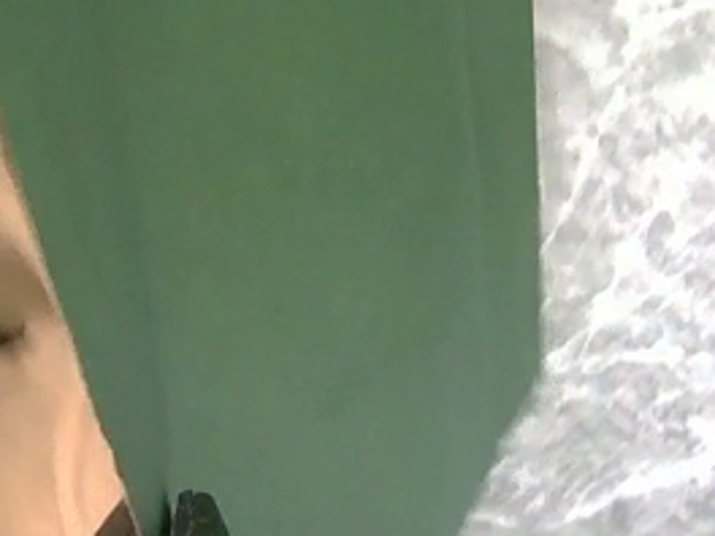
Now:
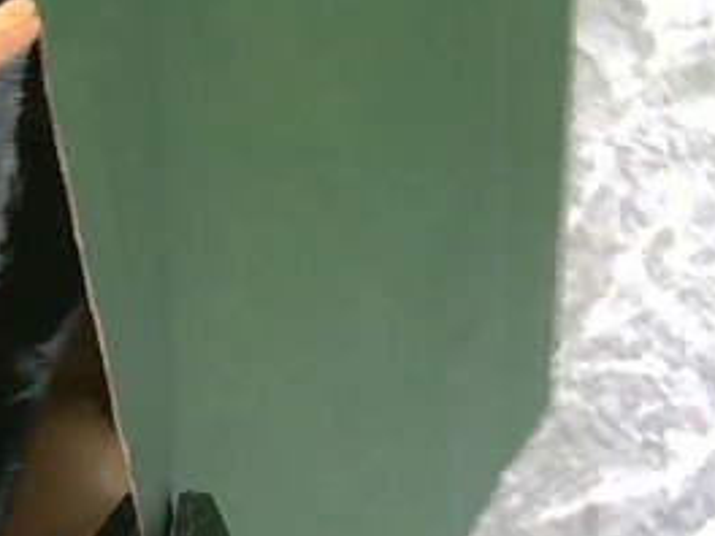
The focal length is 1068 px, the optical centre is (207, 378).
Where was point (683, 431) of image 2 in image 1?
[707, 417]
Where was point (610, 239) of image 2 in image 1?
[606, 229]
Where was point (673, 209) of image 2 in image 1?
[667, 192]
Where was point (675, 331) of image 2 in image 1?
[685, 315]
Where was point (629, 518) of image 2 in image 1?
[660, 511]
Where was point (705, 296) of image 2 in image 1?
[712, 277]
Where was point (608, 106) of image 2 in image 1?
[587, 97]
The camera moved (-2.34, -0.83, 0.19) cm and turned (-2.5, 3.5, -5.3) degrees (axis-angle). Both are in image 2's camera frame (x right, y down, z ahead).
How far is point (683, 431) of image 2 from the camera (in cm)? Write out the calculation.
Same point in image 1: (707, 417)
Lens distortion: small
Without the rotation = (707, 417) rotated by (2.5, -3.5, 5.3) degrees = (626, 412)
Disparity in x = 626 − 683 = -57 px
Pixels from centre = 626 − 207 = 419 px
Depth = (focal length × move right − pixels from centre × move ahead) / disparity = (1068 × (-2.34) − 419 × 0.19) / (-57) = (-2499.12 − 79.61) / (-57) = -2578.73 / (-57) = 45.2 cm
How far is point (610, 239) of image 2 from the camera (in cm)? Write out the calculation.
Same point in image 1: (606, 229)
Lens distortion: small
Without the rotation = (606, 229) rotated by (2.5, -3.5, 5.3) degrees = (549, 219)
Disparity in x = 549 − 610 = -61 px
Pixels from centre = 549 − 207 = 342 px
Depth = (focal length × move right − pixels from centre × move ahead) / disparity = (1068 × (-2.34) − 342 × 0.19) / (-61) = (-2499.12 − 64.98) / (-61) = -2564.1 / (-61) = 42.0 cm
